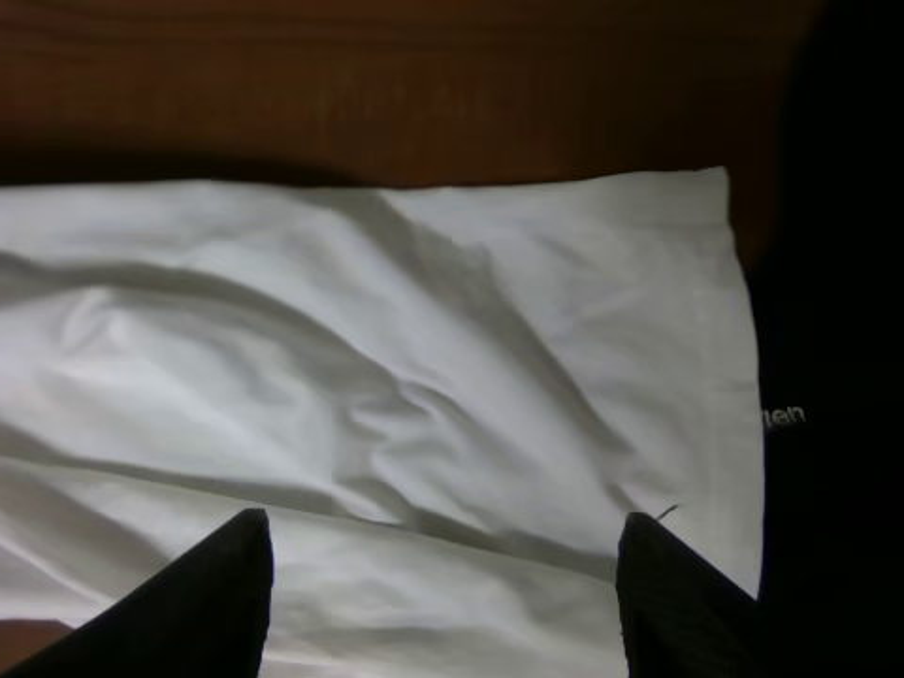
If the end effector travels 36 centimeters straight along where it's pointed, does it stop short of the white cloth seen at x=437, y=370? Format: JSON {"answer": false}
